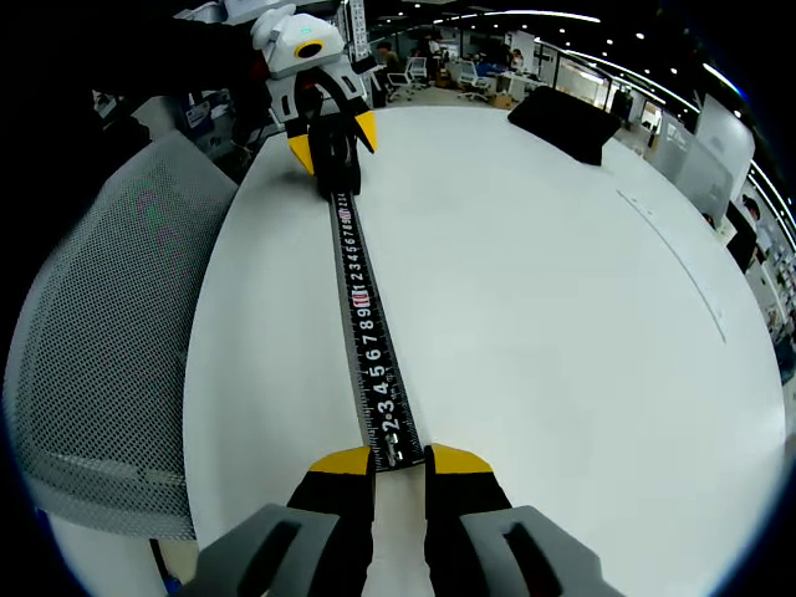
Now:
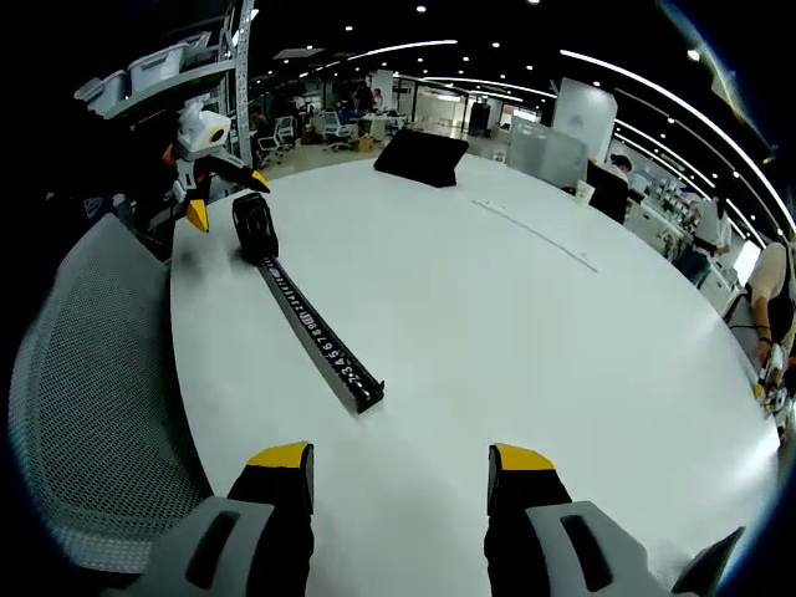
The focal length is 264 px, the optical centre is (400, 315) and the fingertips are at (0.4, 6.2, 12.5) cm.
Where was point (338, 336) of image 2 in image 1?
[388, 328]
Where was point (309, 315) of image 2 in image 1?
[365, 291]
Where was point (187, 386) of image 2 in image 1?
[201, 327]
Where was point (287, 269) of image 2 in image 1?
[363, 215]
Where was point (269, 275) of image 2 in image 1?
[336, 218]
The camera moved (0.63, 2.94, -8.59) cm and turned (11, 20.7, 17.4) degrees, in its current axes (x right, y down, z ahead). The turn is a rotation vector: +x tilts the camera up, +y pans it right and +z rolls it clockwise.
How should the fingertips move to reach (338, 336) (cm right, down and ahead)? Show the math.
In image 1: (388, 328)
Lens distortion: small
Corrected for the turn = (388, 328) rotated by (-11, -20.7, -17.4) degrees = (299, 402)
Parallax in y = 402 - 336 = 66 px
Pixels from centre = 402 - 315 = 87 px
Depth = (focal length * move down - pixels from centre * move ahead) / parallax = (264 * 2.94 - 87 * (-8.59)) / 66 = (776.16 - (-747.33)) / 66 = 1523.49 / 66 = 23.1 cm
Right of the camera = (x - centre x) * depth / focal length = (338 - 400) * 23.1 / 264 = -5.4 cm
Down from the camera = (y - centre y) * depth / focal length = (336 - 315) * 23.1 / 264 = 1.8 cm
From the fingertips = (right, down, depth) - fingertips = (-5.4, 1.8, 23.1) - (0.4, 6.2, 12.5) = (-5.8, -4.4, 10.6) cm
Would closing now pinch that exact spot? no
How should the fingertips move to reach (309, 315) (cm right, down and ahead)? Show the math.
In image 1: (365, 291)
Lens distortion: small
Corrected for the turn = (365, 291) rotated by (-11, -20.7, -17.4) degrees = (261, 371)
Parallax in y = 371 - 315 = 56 px
Pixels from centre = 371 - 315 = 56 px
Depth = (focal length * move down - pixels from centre * move ahead) / parallax = (264 * 2.94 - 56 * (-8.59)) / 56 = (776.16 - (-481.04)) / 56 = 1257.2 / 56 = 22.4 cm
Right of the camera ≈ -8.1 cm
Down from the camera ≈ 0.0 cm
From the fingertips = (right, down, depth) - fingertips = (-8.1, 0.0, 22.4) - (0.4, 6.2, 12.5) = (-8.5, -6.2, 9.9) cm
Would closing now pinch that exact spot? no
